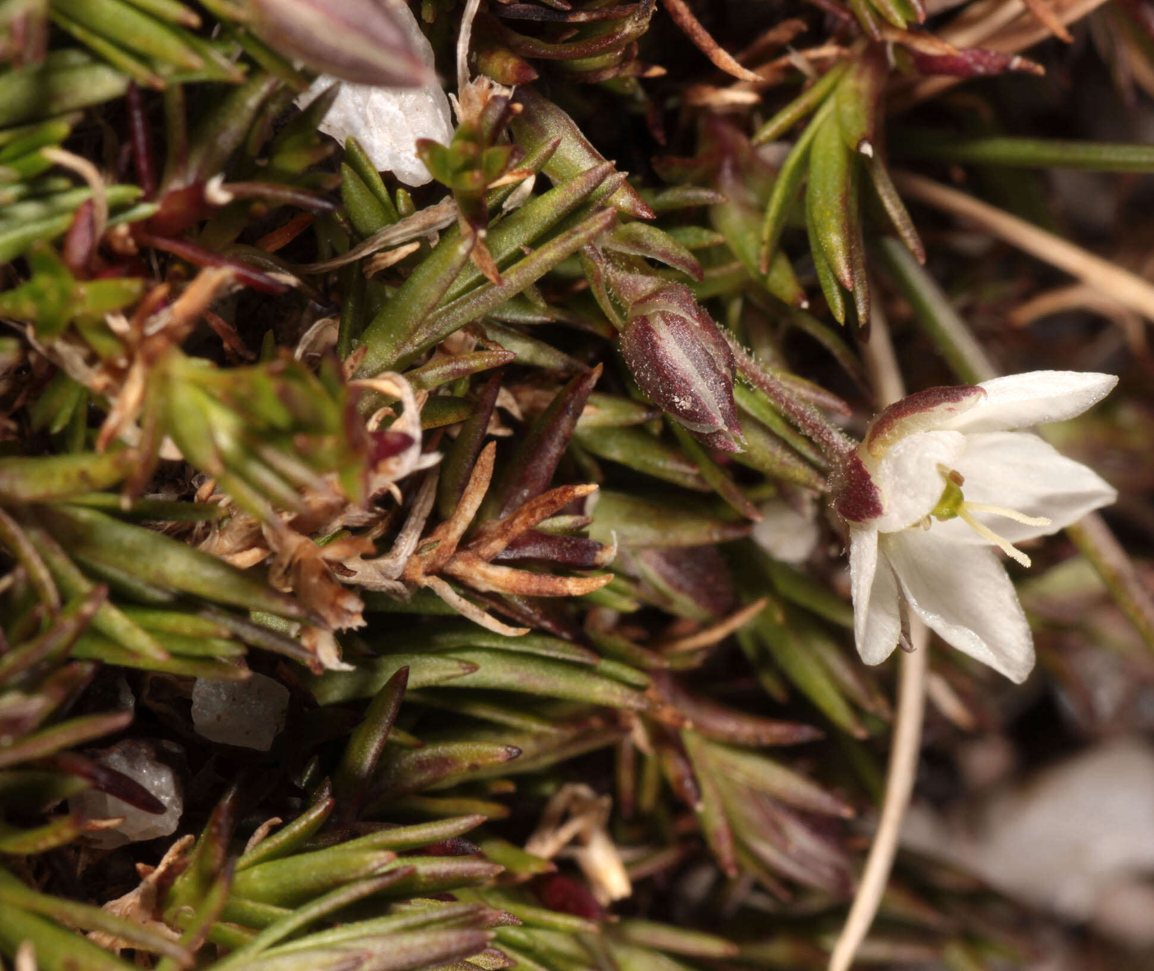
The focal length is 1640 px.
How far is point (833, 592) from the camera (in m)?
0.061
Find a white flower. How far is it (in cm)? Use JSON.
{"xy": [961, 509], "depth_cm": 5.0}
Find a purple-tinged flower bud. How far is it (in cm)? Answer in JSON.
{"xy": [684, 365], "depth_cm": 4.7}
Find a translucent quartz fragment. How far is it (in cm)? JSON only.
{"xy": [134, 817], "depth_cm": 4.6}
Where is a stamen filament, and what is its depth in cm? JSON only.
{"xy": [1009, 514], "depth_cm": 4.9}
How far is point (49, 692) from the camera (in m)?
0.042
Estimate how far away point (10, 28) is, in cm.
4.1
